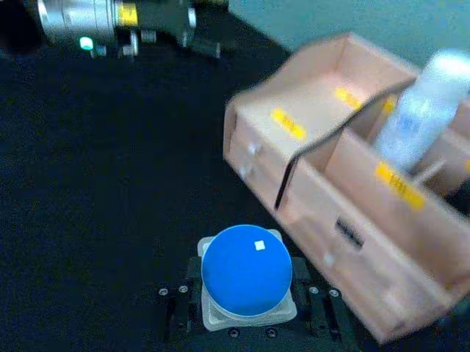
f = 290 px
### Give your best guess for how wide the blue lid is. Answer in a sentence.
A gripper closing on the blue lid needs an opening of about 4.6 centimeters.

